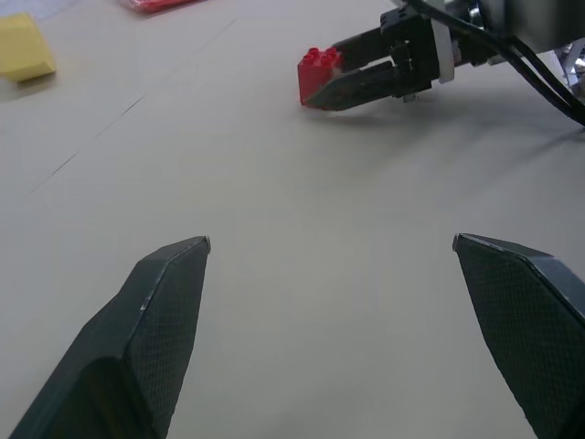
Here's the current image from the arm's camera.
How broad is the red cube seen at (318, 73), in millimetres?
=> 25 mm.
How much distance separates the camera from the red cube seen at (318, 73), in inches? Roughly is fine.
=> 10 in.
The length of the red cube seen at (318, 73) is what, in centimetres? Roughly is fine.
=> 4 cm.
